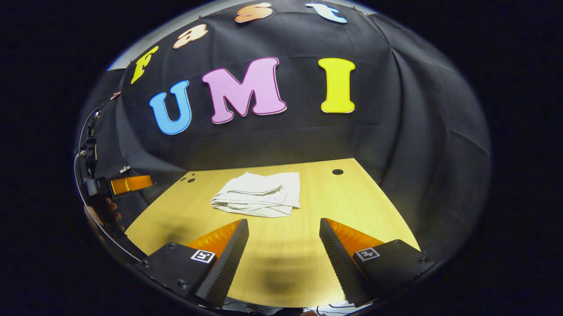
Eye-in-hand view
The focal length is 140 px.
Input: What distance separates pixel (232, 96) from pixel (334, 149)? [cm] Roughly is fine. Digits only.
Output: 60
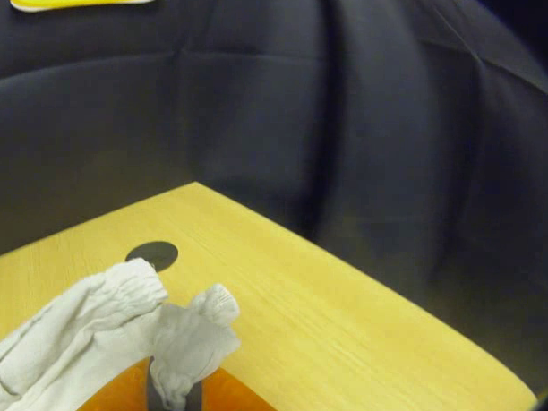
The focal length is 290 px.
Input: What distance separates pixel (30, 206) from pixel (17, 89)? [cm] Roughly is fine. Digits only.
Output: 16
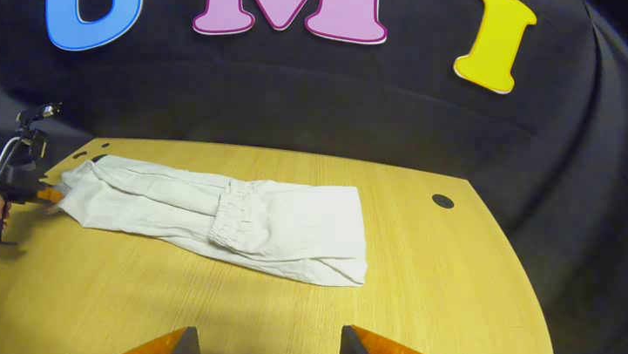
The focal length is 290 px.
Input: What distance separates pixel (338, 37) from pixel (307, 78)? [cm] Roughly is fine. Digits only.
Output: 12
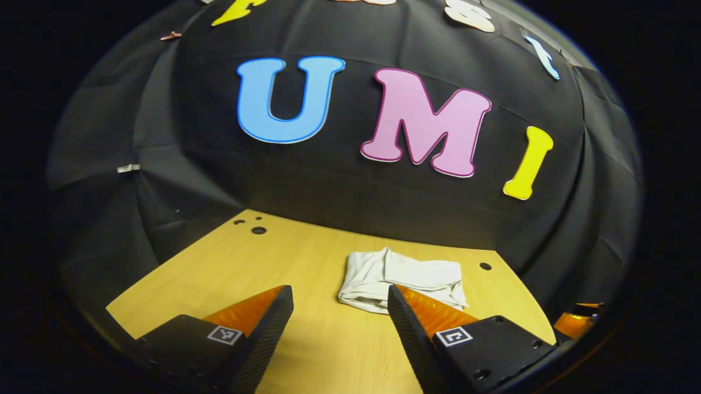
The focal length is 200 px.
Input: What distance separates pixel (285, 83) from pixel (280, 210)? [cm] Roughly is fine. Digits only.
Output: 50
